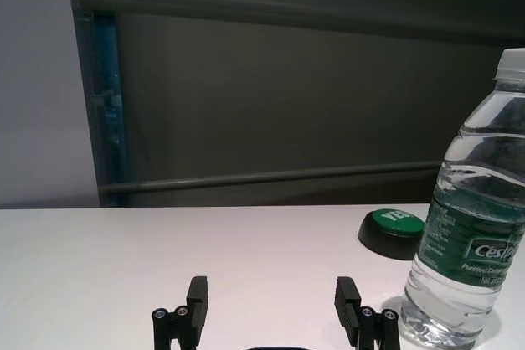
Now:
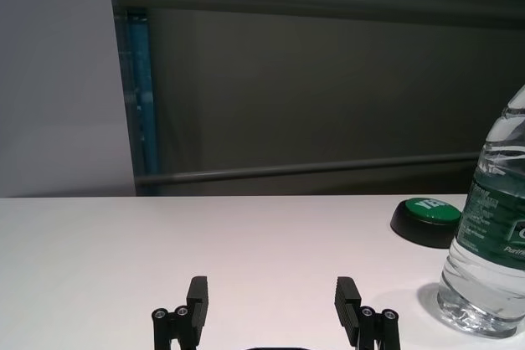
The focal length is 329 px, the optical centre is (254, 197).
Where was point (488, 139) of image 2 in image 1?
[446, 158]
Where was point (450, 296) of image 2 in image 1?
[412, 311]
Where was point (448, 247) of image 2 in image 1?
[412, 259]
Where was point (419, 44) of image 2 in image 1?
[387, 56]
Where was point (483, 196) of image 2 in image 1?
[442, 214]
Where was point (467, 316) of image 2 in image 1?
[428, 331]
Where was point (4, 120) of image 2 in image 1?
out of view
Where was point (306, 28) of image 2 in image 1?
[279, 37]
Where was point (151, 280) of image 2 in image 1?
[109, 299]
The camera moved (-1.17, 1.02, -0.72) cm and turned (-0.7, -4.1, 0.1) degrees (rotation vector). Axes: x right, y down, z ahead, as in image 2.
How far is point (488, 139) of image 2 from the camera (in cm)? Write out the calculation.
Match in image 1: (446, 158)
Lens distortion: small
With the camera's turn undone = (446, 158) rotated by (0.7, 4.1, -0.1) degrees = (479, 152)
Parallax in y = 152 - 139 = 13 px
Pixels from centre = 152 - 197 = -45 px
Depth = (focal length × move down - pixels from centre × move ahead) / parallax = (329 × 1.02 - (-45) × (-0.72)) / 13 = (335.58 - 32.4) / 13 = 303.18 / 13 = 23.3 cm
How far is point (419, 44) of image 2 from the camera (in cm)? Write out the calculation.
Match in image 1: (387, 56)
Lens distortion: small
With the camera's turn undone = (387, 56) rotated by (0.7, 4.1, -0.1) degrees = (416, 46)
Parallax in x = 416 - 419 = -3 px, too small to triangulate
Estimated depth ≈ 91.6 cm
